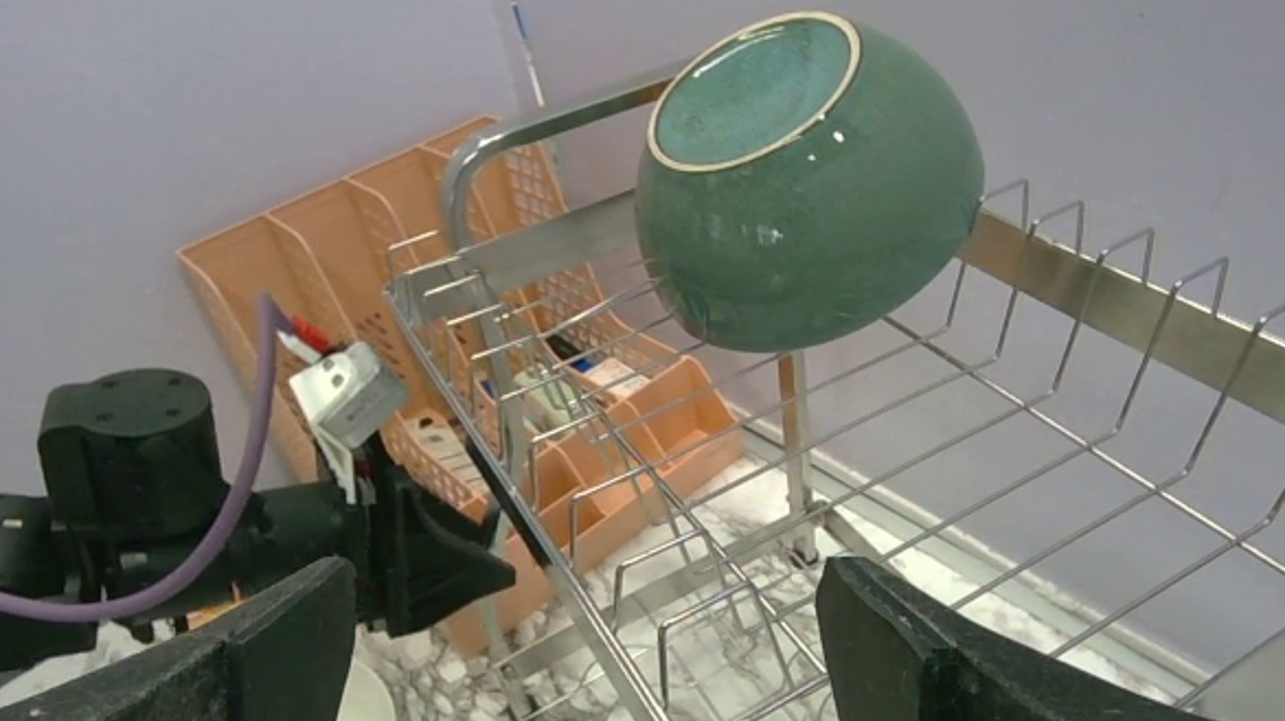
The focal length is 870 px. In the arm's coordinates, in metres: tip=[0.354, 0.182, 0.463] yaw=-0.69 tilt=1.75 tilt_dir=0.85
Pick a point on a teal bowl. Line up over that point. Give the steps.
Teal bowl: pixel (810, 176)
Where the gripper would land: below the picture
Error right in the picture ~ 0.077 m
Error up in the picture ~ 0.206 m
Picture right, in the arm's axes = (cos(yaw), sin(yaw)) = (cos(-0.69), sin(-0.69)) = (0.771, -0.637)
Picture up, in the arm's axes = (-sin(yaw), cos(yaw)) = (0.637, 0.771)
Move = error right * picture right + error up * picture up = 0.077 * (0.771, -0.637) + 0.206 * (0.637, 0.771) = (0.191, 0.110) m
New position = tip + move = (0.354, 0.182) + (0.191, 0.110) = (0.545, 0.292) m
Distance to move = sqrt(0.191**2 + 0.110**2) = 0.220 m
Lined up to begin with (within 0.02 m)? 0.220 >= 0.02, so no
